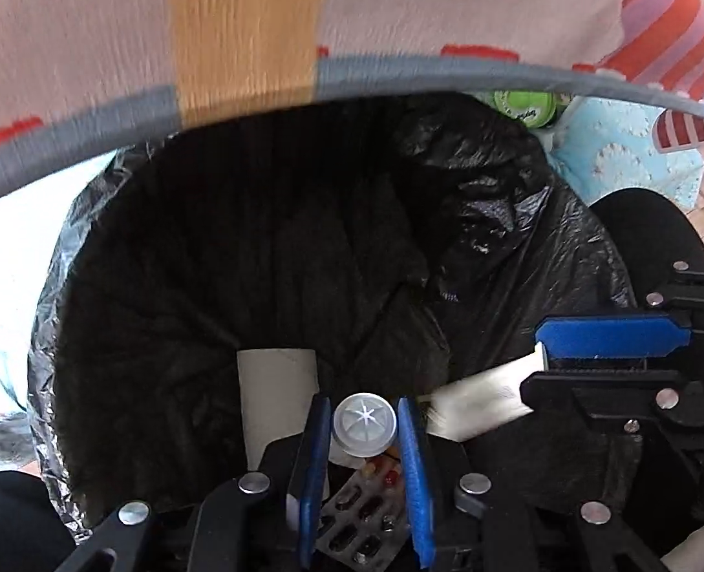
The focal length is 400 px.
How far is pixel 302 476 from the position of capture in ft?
0.262

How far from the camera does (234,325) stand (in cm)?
21.0

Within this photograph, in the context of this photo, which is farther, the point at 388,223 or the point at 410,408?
the point at 388,223

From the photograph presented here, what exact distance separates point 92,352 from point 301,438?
0.069 m

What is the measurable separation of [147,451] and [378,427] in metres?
0.092

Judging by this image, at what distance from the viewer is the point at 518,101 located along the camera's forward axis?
1.279 ft

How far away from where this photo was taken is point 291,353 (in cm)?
24.0

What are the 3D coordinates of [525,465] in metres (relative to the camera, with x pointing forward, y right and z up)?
(0.185, 0.094, -0.097)

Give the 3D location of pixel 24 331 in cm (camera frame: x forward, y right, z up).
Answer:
(22.4, -25.0, -2.9)

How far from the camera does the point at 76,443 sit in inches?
3.35

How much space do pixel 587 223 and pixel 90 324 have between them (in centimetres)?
19.6

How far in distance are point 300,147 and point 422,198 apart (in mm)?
64

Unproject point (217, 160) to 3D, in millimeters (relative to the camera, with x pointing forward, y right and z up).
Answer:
(131, -48, 45)

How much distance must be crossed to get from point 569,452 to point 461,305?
0.108 metres

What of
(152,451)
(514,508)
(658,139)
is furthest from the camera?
(658,139)

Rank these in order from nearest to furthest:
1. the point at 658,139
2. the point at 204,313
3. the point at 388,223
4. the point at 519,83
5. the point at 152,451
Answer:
the point at 519,83, the point at 152,451, the point at 204,313, the point at 388,223, the point at 658,139

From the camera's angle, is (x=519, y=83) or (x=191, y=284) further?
(x=191, y=284)

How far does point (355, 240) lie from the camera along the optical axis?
0.223 metres

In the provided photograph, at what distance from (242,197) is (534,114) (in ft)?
1.219

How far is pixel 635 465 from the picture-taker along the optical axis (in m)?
0.128

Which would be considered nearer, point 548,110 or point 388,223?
point 388,223

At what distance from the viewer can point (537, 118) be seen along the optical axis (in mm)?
385

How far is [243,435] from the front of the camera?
0.217 metres
